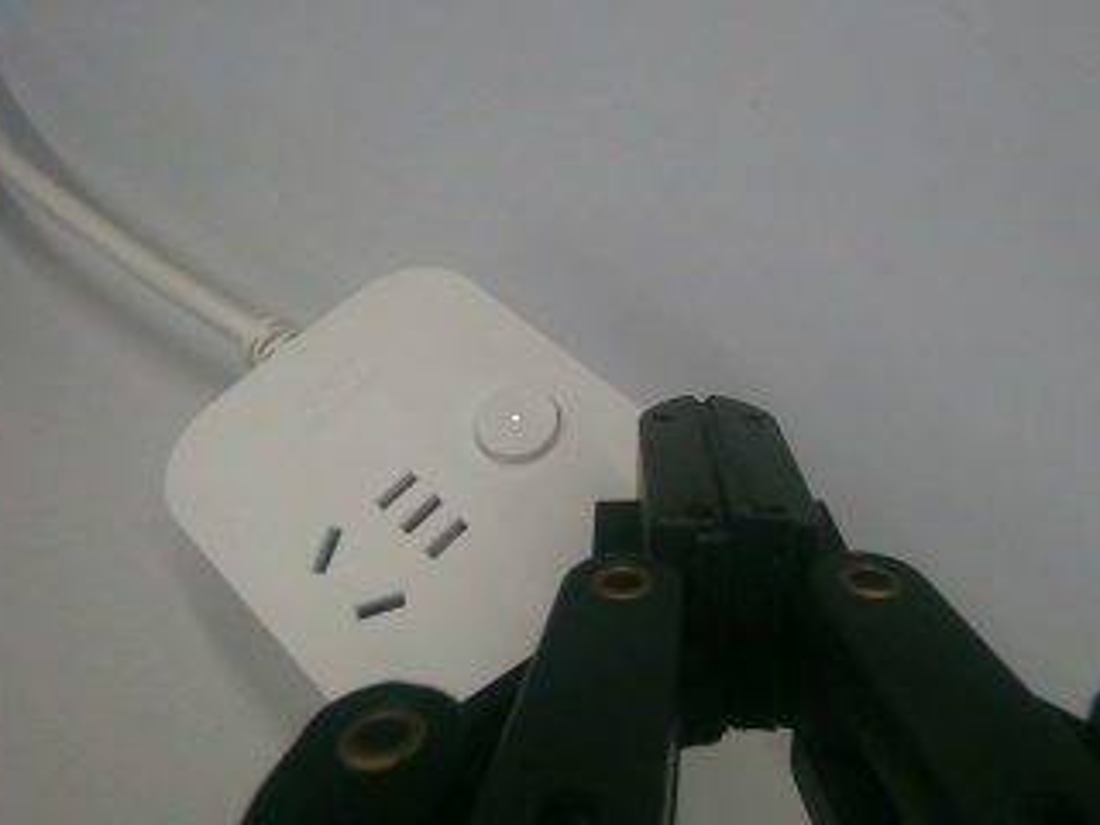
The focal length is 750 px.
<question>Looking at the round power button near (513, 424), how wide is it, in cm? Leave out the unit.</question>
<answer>1.4</answer>
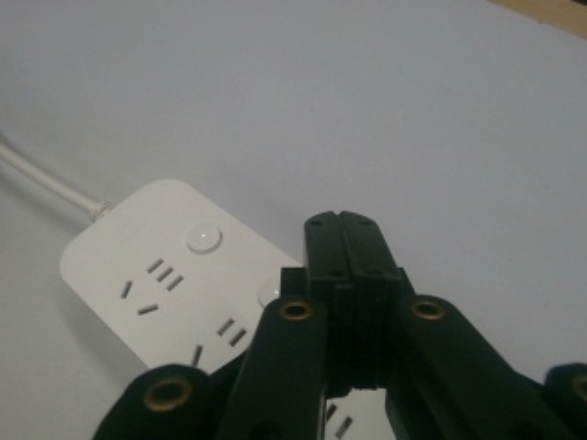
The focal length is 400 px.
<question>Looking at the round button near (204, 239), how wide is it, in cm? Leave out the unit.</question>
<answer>1.5</answer>
